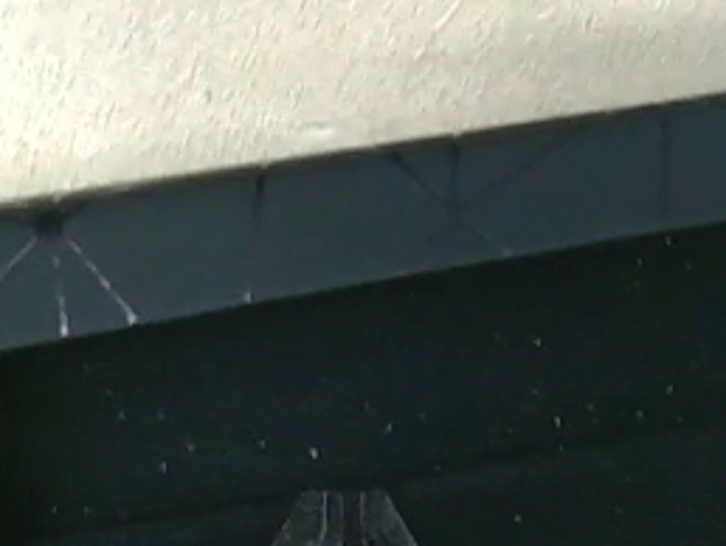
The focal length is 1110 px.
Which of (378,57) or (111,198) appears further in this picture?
(378,57)

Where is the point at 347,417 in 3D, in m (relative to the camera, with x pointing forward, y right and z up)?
(0.176, -0.003, -0.023)

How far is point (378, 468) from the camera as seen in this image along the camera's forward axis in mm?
177

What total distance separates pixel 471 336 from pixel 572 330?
0.017 metres

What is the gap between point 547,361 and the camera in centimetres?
18.1

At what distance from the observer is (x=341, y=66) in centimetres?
17.6

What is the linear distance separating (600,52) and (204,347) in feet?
0.259

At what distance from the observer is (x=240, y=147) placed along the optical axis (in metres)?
0.174

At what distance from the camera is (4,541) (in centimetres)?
16.8

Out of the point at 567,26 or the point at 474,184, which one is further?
the point at 567,26

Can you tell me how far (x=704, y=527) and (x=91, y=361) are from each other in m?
0.104

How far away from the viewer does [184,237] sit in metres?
0.144

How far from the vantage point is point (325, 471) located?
17.6cm

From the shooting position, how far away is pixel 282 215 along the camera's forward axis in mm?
146

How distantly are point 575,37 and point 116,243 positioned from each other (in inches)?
3.26

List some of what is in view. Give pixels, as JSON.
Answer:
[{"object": "opened black case", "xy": [479, 271]}]

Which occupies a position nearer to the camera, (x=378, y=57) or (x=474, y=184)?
(x=474, y=184)

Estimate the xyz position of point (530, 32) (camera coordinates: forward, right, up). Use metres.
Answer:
(0.180, 0.026, 0.038)
